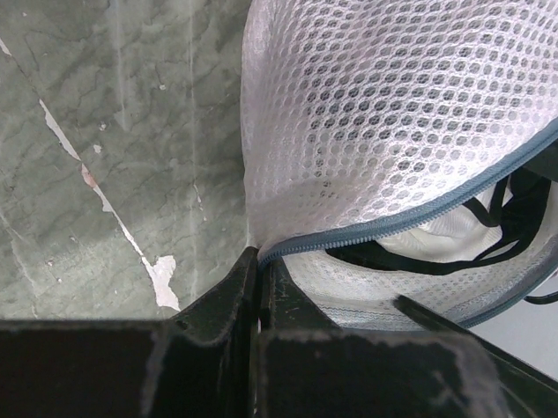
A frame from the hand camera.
How far from the camera would you say the spot at pixel 256,100 is? Tell me briefly.
Roughly 0.128 m from the viewpoint.

Tell me how far into the scene the spot at pixel 533,82 sits, measured from the camera. Tell me briefly.
The spot at pixel 533,82 sits about 0.104 m away.

Estimate the camera's range to the spot at pixel 173,85. Tell me briefly.
It's 0.159 m away.

Say the depth of the spot at pixel 27,58. Tell me briefly.
Estimated at 0.131 m.

